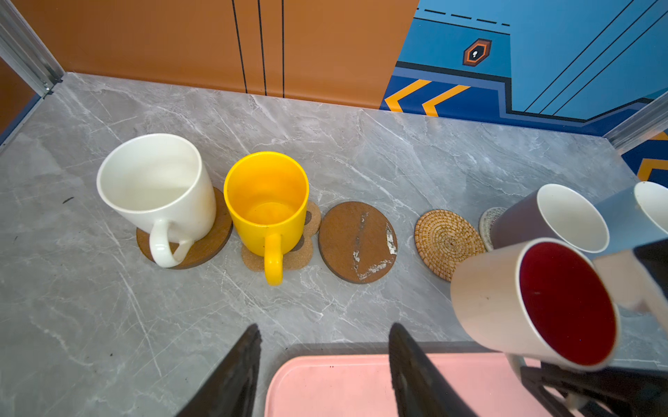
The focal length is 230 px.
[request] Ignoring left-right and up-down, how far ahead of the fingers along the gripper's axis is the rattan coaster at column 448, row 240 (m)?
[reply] 0.223 m
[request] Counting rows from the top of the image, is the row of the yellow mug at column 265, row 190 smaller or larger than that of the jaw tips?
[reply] smaller
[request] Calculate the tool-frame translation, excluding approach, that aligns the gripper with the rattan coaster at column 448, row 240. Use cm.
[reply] right: 18.6 cm; down: 11.3 cm
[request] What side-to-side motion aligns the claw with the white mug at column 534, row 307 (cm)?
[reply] right: 21.2 cm
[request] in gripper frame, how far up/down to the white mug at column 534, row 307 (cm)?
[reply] down: 10.4 cm
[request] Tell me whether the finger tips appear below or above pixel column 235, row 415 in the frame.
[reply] above
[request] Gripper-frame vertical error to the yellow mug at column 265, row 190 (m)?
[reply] down: 0.028 m
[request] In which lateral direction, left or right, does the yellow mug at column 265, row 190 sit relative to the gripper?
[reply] left
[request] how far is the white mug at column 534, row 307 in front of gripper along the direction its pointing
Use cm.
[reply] 10.2 cm
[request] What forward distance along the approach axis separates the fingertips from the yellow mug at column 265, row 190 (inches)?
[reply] 8.2 in
